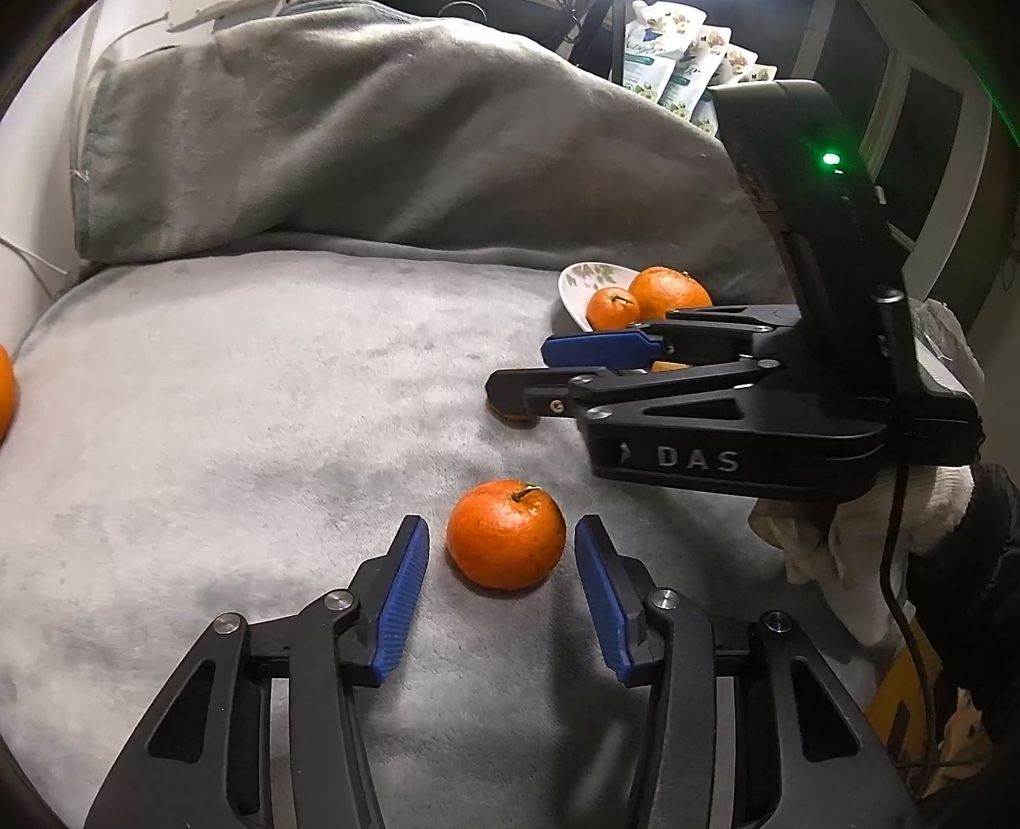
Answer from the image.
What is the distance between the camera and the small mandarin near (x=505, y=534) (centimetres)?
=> around 11.8cm
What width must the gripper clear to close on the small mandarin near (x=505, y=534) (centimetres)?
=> around 4.0cm
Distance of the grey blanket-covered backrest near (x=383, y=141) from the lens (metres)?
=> around 0.221m
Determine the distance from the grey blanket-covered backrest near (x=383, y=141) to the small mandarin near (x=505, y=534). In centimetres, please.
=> around 27.5cm
